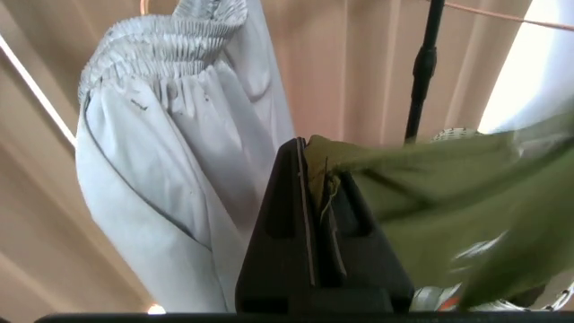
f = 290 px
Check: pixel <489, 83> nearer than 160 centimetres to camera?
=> yep
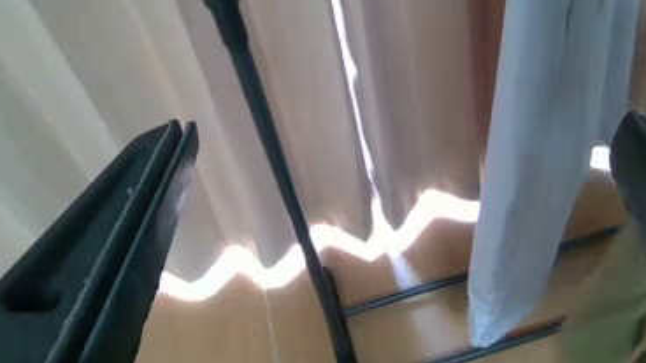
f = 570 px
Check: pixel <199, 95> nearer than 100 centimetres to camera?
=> yep
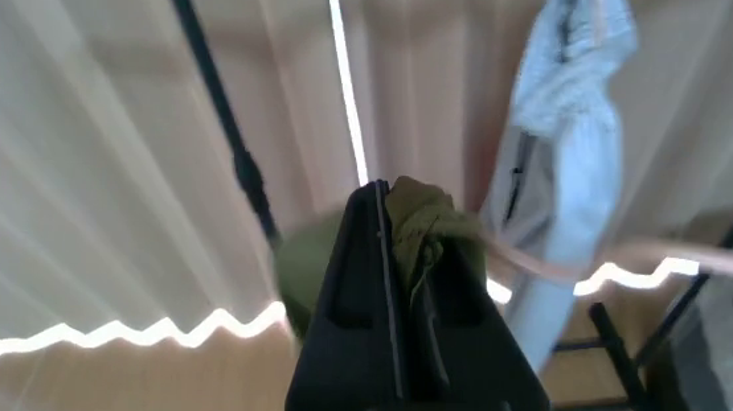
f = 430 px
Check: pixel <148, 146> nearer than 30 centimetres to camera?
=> nope
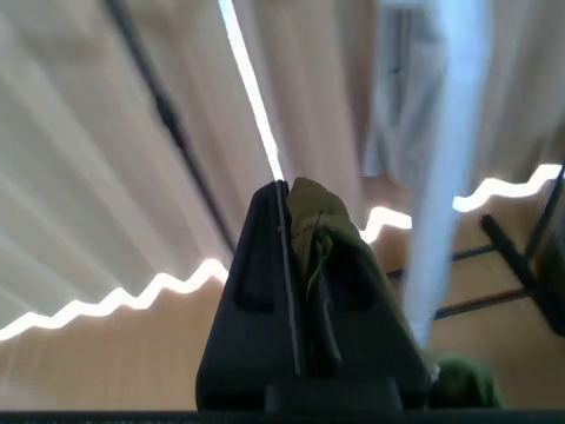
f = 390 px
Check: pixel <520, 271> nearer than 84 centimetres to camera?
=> nope
